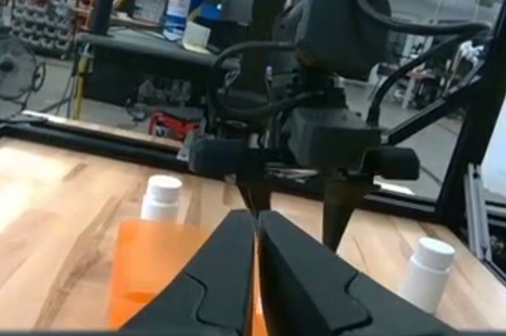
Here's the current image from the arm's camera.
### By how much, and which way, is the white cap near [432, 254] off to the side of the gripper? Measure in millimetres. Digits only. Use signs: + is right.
192

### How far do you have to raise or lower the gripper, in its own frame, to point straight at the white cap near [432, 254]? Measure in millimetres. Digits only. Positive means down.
190

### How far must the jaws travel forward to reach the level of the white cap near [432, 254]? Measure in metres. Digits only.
0.287

